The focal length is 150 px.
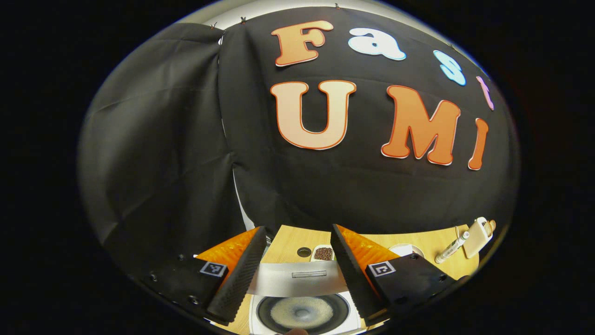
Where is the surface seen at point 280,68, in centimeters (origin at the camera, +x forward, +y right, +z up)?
(51.6, -7.5, 50.9)

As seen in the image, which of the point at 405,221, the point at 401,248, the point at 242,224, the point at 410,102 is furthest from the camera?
the point at 242,224

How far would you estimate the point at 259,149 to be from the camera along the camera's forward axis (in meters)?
0.760

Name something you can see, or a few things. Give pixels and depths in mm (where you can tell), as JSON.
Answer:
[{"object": "tabletop", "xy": [288, 241], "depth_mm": 587}, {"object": "rice cooker", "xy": [301, 312]}, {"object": "white bottle", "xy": [451, 249]}]

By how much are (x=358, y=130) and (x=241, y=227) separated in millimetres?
988

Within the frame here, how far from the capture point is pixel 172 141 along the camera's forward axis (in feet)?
1.376

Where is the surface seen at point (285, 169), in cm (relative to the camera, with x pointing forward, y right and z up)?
(73.8, -5.6, -0.3)

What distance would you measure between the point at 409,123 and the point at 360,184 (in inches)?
14.49

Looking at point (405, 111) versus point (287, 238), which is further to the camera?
point (287, 238)

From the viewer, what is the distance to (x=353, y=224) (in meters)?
0.702

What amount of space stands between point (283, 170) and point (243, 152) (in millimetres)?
262

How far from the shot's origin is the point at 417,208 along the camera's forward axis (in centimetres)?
52.9

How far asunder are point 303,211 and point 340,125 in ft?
1.768

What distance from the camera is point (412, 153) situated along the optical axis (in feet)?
1.526

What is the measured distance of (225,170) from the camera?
0.767 m

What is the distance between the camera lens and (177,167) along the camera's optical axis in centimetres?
46.1

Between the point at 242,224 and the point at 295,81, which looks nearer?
the point at 295,81

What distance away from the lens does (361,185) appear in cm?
61.0
